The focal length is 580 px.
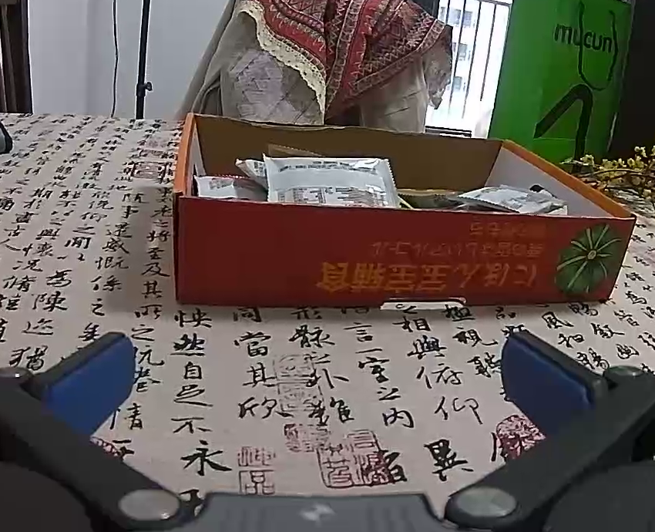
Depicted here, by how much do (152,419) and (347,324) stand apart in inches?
5.52

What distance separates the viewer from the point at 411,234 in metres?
0.346

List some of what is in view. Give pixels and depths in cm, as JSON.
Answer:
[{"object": "orange snack box", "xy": [402, 253], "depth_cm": 35.2}]

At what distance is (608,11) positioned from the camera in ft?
2.228

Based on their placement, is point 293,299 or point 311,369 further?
point 293,299

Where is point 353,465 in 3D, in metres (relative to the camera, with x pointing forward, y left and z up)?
(0.242, -0.011, -0.088)

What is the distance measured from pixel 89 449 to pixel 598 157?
86.4cm

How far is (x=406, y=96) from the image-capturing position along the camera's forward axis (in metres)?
1.355

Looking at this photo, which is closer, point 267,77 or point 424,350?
point 424,350

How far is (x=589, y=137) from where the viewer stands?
2.518ft

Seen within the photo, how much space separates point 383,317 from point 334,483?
0.479 ft

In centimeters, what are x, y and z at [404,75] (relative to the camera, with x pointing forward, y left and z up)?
(131.7, -18.7, 45.1)

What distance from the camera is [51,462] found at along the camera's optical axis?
69 mm

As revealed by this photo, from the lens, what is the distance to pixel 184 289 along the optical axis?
0.338 meters

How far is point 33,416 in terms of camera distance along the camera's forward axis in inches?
3.12

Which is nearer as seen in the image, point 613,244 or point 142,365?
point 142,365

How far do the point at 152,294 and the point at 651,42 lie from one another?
74.4 centimetres

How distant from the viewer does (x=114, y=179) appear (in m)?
0.529
